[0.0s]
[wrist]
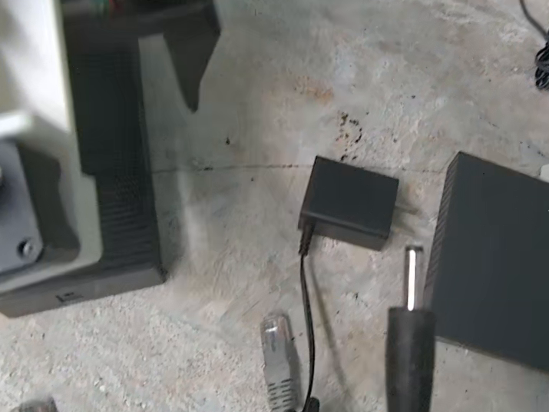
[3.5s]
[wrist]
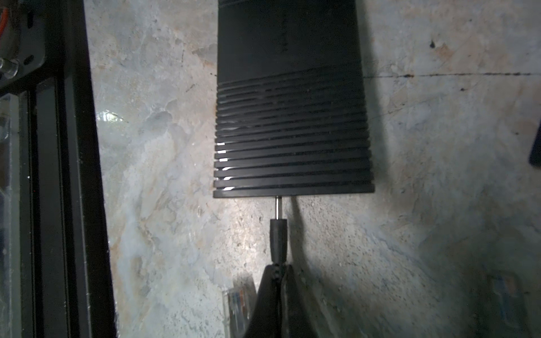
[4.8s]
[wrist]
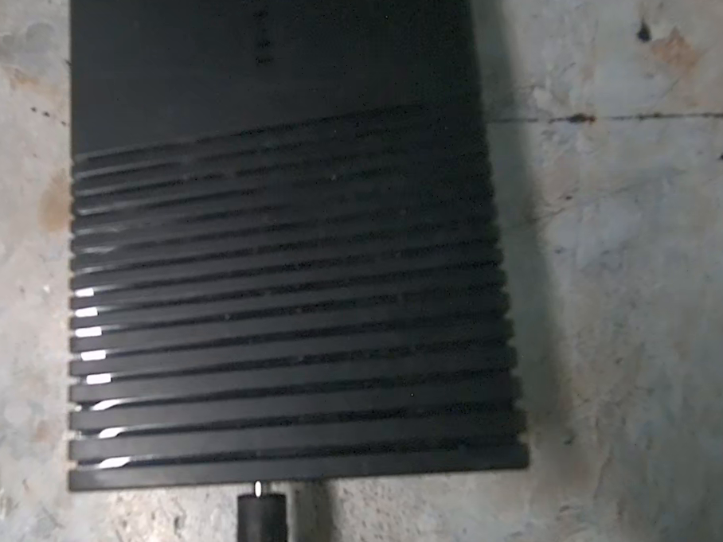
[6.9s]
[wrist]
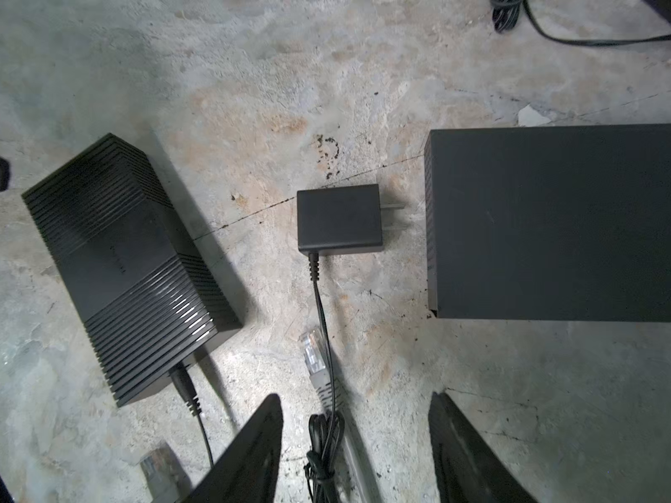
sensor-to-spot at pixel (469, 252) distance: 5.9 inches
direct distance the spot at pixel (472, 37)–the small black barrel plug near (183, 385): 11.2 inches
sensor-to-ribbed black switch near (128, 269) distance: 6.8 inches
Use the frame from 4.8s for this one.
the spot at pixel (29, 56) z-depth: 4.7 inches
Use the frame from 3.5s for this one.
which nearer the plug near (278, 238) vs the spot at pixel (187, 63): the plug near (278, 238)
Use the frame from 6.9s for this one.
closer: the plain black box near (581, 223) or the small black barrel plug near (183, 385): the plain black box
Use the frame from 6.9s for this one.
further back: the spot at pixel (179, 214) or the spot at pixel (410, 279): the spot at pixel (179, 214)
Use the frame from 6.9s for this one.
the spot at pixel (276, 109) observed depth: 8.1 inches
